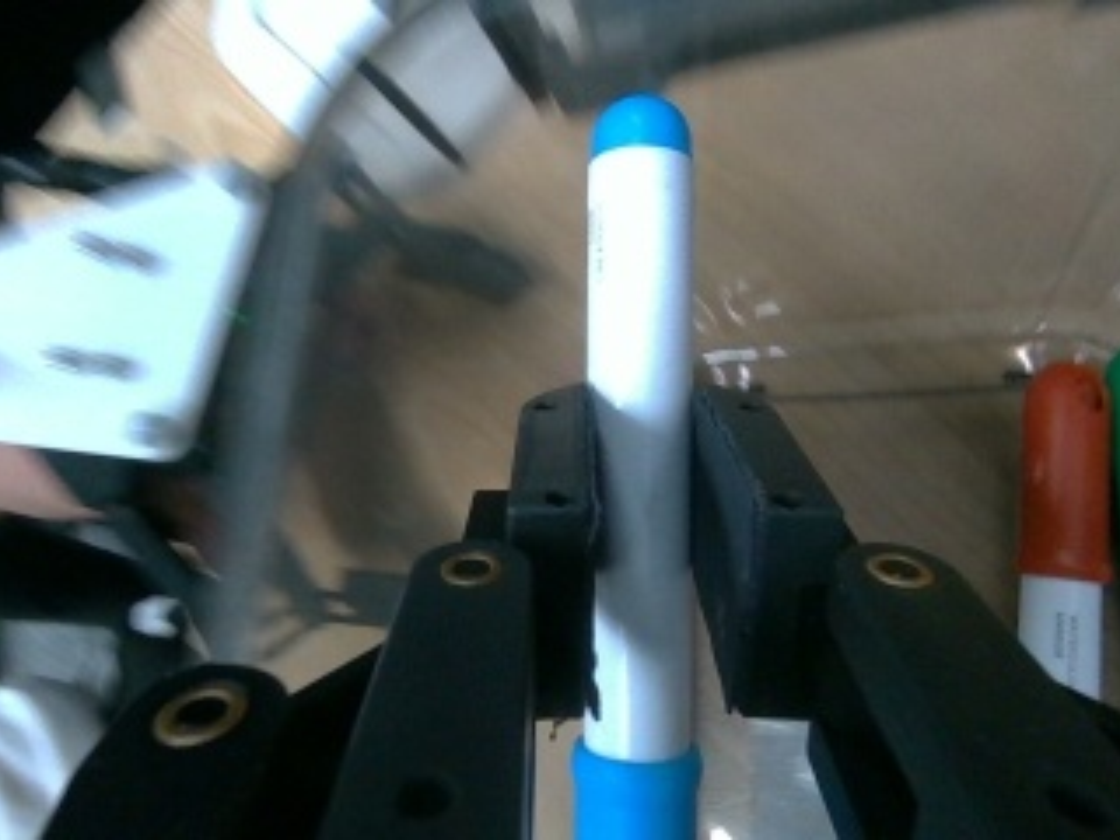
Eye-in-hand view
- the orange-red cap longest visible dimension (centimetres): 4.5
- viewer distance to the orange-red cap (centimetres): 16.0
- line length the orange-red cap at x=1065, y=456 to the blue-capped marker at x=635, y=761 (centimetres): 12.2
